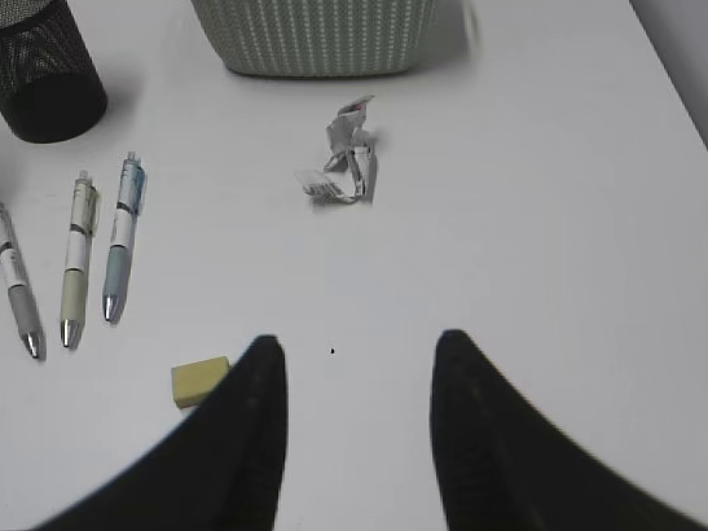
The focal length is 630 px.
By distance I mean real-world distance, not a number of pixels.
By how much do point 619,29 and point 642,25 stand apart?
0.035 metres

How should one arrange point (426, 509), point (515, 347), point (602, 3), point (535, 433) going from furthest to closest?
point (602, 3) → point (515, 347) → point (426, 509) → point (535, 433)

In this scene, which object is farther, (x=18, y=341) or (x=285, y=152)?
(x=285, y=152)

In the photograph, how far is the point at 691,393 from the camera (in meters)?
0.356

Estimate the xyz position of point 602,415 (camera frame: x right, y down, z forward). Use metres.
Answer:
(0.137, 0.082, 0.350)

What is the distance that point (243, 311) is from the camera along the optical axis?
15.67 inches

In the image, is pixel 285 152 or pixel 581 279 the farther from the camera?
pixel 285 152

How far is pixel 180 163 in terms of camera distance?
0.477 metres

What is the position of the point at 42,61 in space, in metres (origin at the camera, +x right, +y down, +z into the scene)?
(-0.218, -0.143, 0.451)

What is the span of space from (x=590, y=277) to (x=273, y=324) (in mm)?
202

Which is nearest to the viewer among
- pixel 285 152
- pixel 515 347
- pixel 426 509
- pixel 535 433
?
pixel 535 433

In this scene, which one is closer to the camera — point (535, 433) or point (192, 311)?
point (535, 433)

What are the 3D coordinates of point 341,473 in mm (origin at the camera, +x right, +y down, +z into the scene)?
(-7, 109, 338)

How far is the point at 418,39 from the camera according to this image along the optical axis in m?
0.500

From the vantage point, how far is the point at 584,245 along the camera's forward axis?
1.367 ft

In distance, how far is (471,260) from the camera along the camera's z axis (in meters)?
0.413

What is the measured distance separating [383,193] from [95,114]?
240 mm

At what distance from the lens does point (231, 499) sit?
74 millimetres

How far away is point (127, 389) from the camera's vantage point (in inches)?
14.61

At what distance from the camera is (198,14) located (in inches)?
19.50

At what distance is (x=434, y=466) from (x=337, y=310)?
4.37 inches

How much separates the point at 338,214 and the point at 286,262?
52 millimetres

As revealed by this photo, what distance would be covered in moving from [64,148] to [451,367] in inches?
18.37
